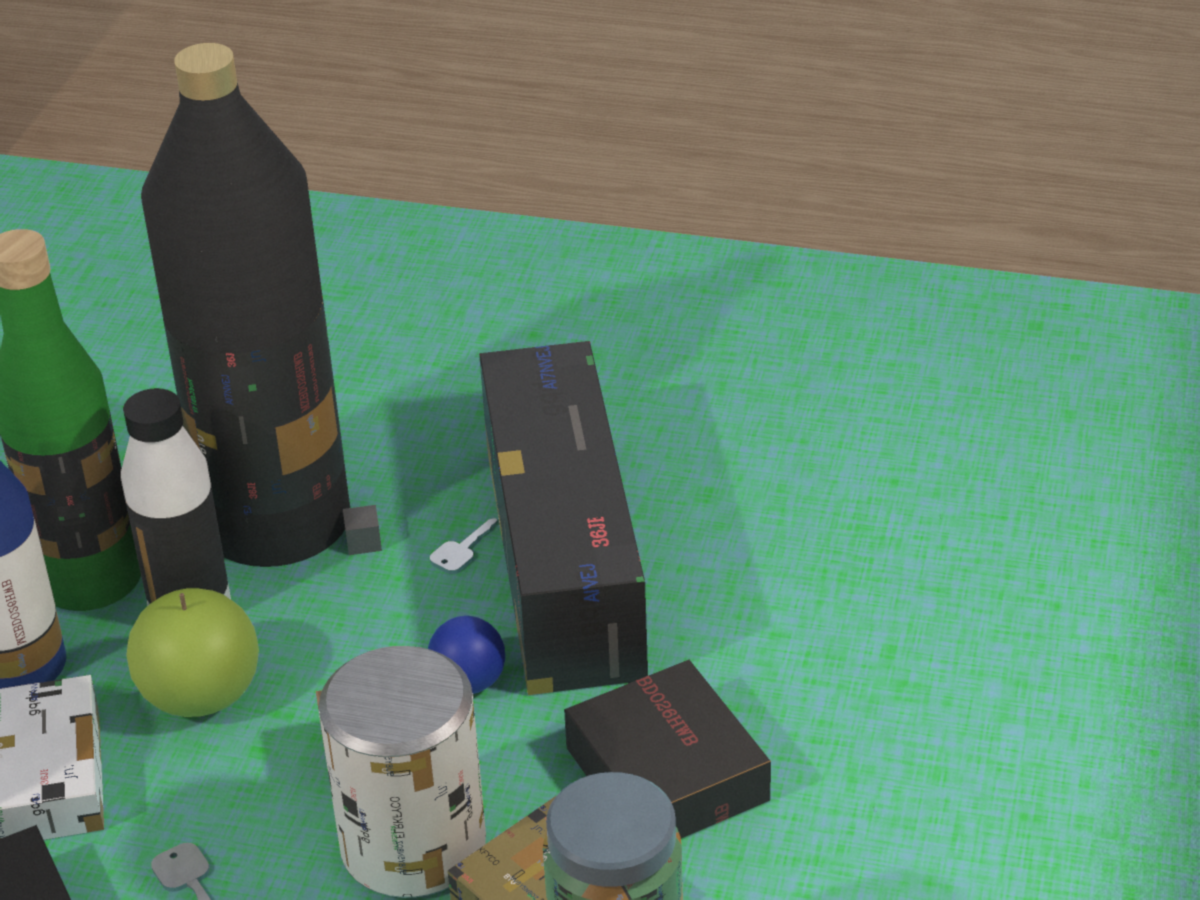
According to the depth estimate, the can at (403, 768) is 1.17 m from the camera.
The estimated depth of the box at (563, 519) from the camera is 1.33 m.
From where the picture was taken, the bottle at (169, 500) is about 1.32 m away.
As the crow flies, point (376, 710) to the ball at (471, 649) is 0.14 m.
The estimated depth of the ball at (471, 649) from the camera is 1.31 m.
